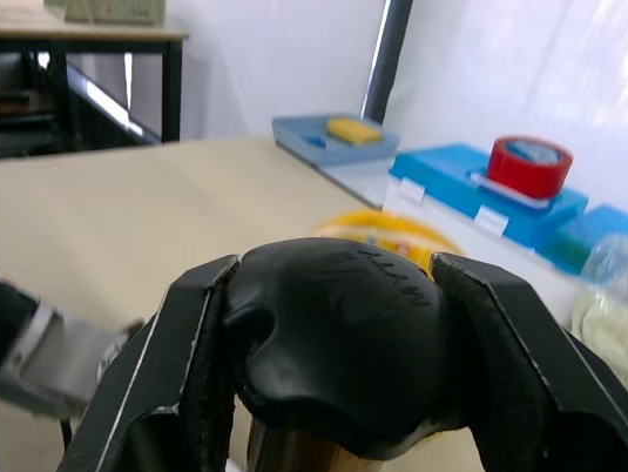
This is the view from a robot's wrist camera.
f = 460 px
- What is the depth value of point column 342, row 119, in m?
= 0.913
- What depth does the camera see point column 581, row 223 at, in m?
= 0.527
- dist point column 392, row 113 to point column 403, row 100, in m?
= 0.038
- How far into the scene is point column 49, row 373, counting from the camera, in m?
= 0.254
